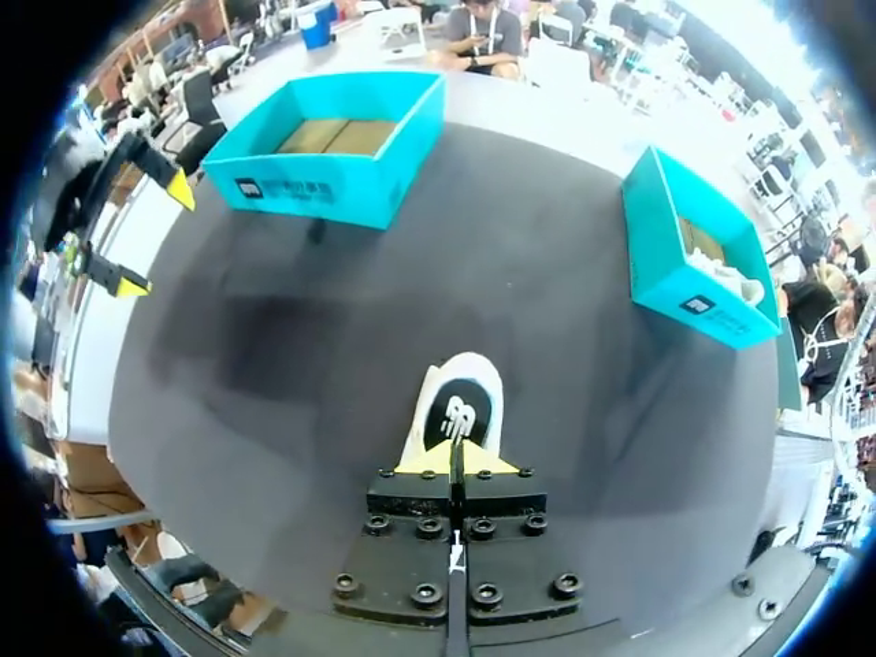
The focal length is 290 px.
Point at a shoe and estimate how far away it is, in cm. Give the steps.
Position in the image: (460, 403)
Edges: (414, 411), (503, 401)
Apparent span = √((503 - 414)² + (411 - 401)²) = 90 px
Physical span ≈ 8.5 cm
Distance = focal length × physical span / apparent span = 290 × 8.5 / 90 = 27.4 cm
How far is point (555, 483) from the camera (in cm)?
33.0
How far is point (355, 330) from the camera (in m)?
0.364
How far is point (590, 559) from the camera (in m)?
0.297
